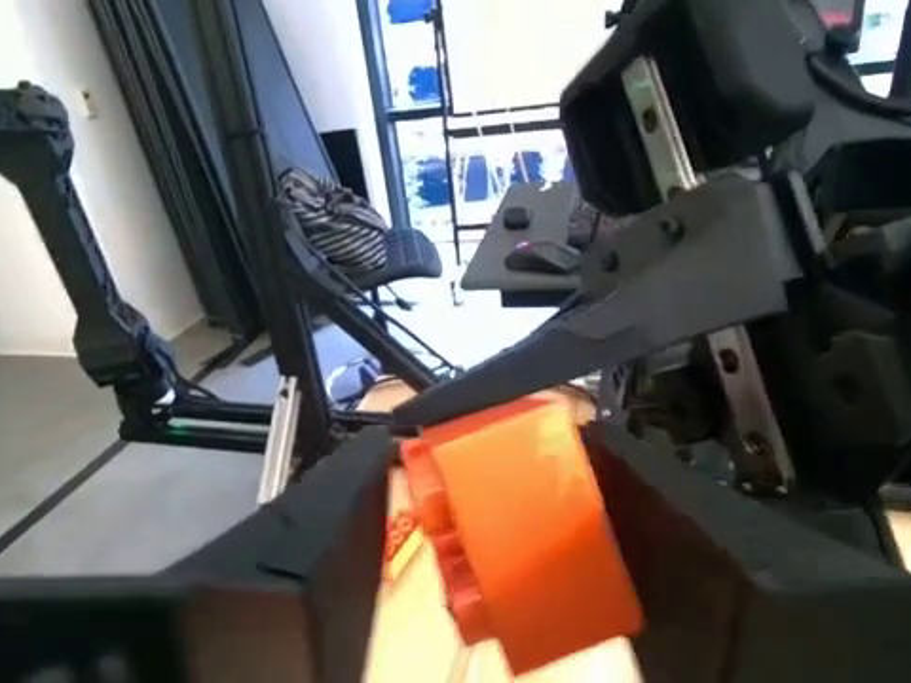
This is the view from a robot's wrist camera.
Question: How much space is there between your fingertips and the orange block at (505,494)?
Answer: ~22 millimeters

